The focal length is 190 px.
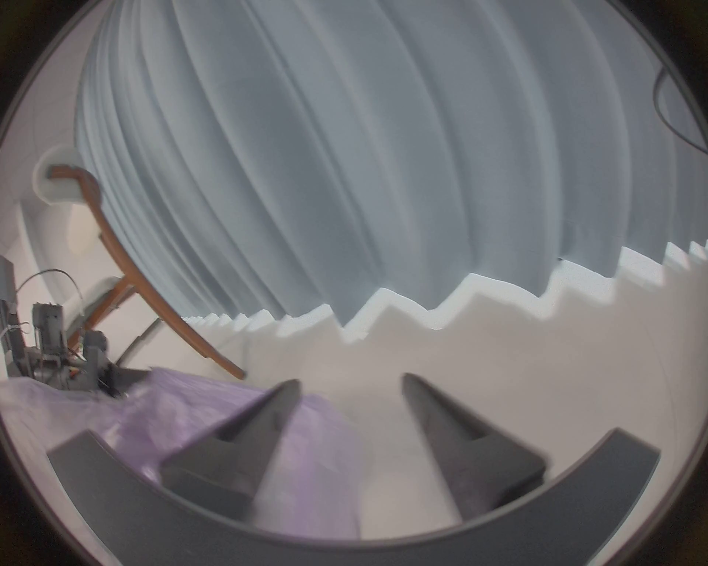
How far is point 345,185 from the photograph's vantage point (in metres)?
0.339

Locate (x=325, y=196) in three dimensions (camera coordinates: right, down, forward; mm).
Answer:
(-51, -155, 325)

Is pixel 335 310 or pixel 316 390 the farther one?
pixel 335 310

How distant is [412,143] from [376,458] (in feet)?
1.377

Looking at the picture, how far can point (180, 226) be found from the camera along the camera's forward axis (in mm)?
455

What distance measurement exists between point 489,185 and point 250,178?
1.250 feet

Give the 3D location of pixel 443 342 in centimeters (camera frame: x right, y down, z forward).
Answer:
(15.3, 10.1, 30.0)

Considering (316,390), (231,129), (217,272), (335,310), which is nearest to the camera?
(231,129)

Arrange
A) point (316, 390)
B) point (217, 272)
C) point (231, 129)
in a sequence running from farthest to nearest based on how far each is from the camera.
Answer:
point (217, 272) → point (316, 390) → point (231, 129)

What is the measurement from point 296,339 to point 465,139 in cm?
54.8

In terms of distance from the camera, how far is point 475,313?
0.311 meters

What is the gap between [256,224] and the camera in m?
0.399

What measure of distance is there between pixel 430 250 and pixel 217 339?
0.865 meters

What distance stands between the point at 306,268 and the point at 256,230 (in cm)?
17.1

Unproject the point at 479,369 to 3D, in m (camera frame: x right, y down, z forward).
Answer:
(0.184, 0.126, 0.233)

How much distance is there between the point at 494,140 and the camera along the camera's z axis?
0.604ft

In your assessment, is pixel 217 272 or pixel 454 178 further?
pixel 217 272

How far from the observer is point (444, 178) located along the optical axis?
244 millimetres

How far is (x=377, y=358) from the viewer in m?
0.336

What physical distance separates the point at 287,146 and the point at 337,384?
42.4 cm

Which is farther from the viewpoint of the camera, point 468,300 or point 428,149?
point 468,300

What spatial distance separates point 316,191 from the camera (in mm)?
314

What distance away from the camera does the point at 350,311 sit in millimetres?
420
